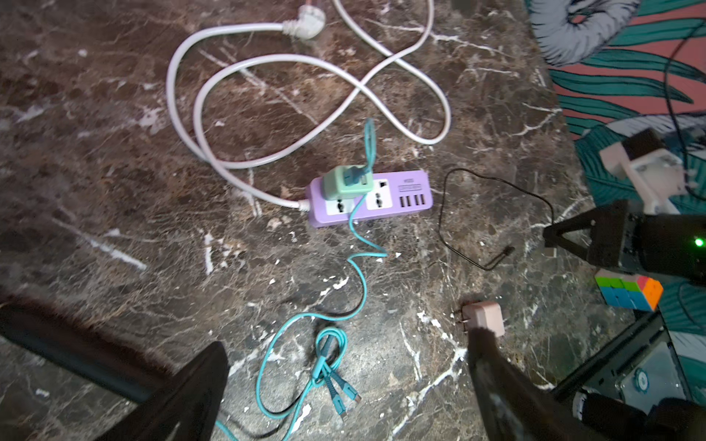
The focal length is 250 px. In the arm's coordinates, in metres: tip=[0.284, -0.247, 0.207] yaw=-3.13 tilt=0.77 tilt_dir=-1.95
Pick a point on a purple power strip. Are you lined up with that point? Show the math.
Purple power strip: at (400, 195)
Spot straight below the gripper: (285, 303)
Error right in the picture: about 0.129 m
Error up in the picture: about 0.119 m
Picture right, in the arm's axes = (cos(yaw), sin(yaw)) = (cos(-3.13), sin(-3.13)) = (-1.000, -0.012)
Picture up, in the arm's axes = (-sin(yaw), cos(yaw)) = (0.012, -1.000)
Move = error right * picture right + error up * picture up = 0.129 * (-1.000, -0.012) + 0.119 * (0.012, -1.000) = (-0.128, -0.121) m
Target = tip + move = (0.284, -0.247) + (-0.128, -0.121) = (0.156, -0.368) m
Distance to move = sqrt((-0.128)^2 + (-0.121)^2) = 0.176 m
Lined up (within 0.02 m)? 0.176 >= 0.02, so no
